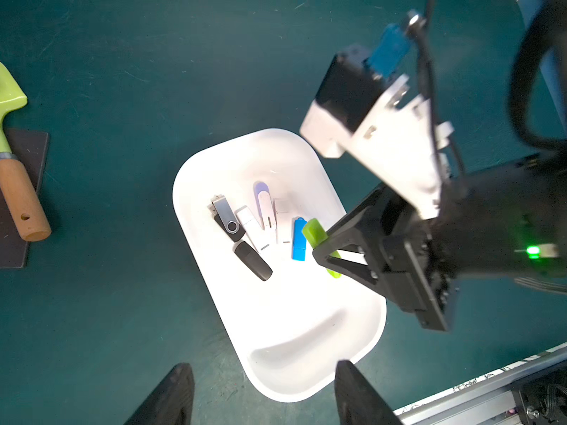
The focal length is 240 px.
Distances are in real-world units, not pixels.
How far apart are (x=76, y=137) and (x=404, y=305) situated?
0.352 m

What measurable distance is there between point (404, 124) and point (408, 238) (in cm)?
5.6

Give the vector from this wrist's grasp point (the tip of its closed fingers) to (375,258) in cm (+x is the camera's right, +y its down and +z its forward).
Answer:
(6.1, -2.8, 5.4)

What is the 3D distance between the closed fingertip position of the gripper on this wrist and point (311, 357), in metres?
0.193

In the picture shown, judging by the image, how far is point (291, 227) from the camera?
30.7cm

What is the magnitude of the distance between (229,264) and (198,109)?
0.192 metres

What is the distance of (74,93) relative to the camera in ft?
0.877

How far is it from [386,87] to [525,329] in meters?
0.479

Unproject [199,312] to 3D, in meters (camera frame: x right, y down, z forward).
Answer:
(-0.095, 0.105, 0.256)

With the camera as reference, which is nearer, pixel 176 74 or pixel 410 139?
pixel 410 139

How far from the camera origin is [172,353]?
0.787ft

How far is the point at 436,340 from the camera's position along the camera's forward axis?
13.41 inches

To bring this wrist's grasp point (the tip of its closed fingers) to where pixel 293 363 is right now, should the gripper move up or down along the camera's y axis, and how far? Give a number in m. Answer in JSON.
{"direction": "down", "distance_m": 0.101}

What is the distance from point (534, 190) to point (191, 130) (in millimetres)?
308

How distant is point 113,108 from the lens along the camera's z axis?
0.277m

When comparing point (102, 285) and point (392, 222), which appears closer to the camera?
point (392, 222)

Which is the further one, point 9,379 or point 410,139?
point 9,379

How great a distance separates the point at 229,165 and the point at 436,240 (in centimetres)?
22.7

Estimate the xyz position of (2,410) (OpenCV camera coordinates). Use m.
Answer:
(-0.256, 0.168, 0.189)

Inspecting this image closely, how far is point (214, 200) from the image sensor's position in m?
0.281

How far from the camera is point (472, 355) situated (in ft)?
1.158

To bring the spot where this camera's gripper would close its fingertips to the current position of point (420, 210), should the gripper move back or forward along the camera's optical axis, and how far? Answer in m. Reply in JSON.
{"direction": "forward", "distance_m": 0.045}

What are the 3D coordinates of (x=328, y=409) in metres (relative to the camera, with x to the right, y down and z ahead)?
(0.051, 0.218, 0.276)

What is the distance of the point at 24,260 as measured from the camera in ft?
0.709

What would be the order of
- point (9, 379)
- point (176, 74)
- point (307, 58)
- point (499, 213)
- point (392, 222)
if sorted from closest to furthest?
point (499, 213)
point (392, 222)
point (9, 379)
point (176, 74)
point (307, 58)

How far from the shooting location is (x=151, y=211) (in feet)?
0.866

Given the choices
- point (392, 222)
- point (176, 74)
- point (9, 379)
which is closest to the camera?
point (392, 222)
